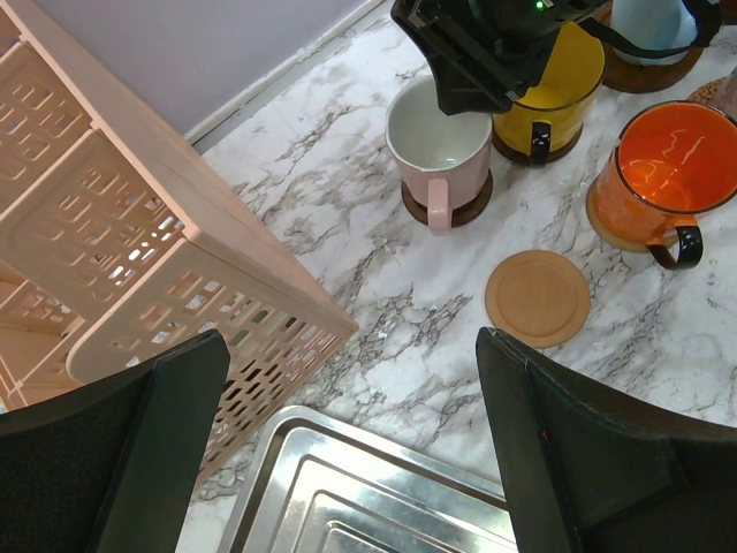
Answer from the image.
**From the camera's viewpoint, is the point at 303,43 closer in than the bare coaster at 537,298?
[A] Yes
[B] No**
[B]

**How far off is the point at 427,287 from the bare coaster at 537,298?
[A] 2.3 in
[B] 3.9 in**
[B]

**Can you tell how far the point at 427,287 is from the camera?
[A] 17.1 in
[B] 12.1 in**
[A]

